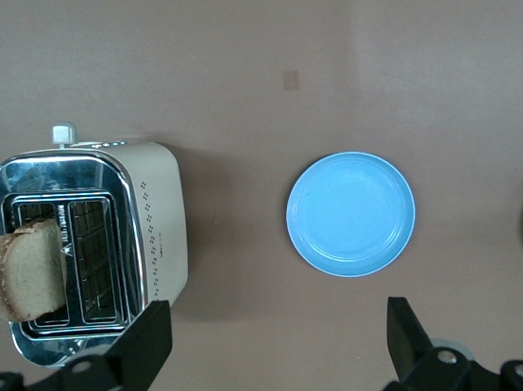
The lateral correction needed for the toaster is to the left.
In the gripper's forward direction, the gap from the tips to the toaster measures 224 mm.
The off-center distance of the blue plate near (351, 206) from the gripper centerline is 83 mm to the right.
Seen from the wrist camera, the toaster sits off the gripper axis vertically, at 14 mm up.
Along where the gripper points, the separation between its tips and the blue plate is 411 mm.
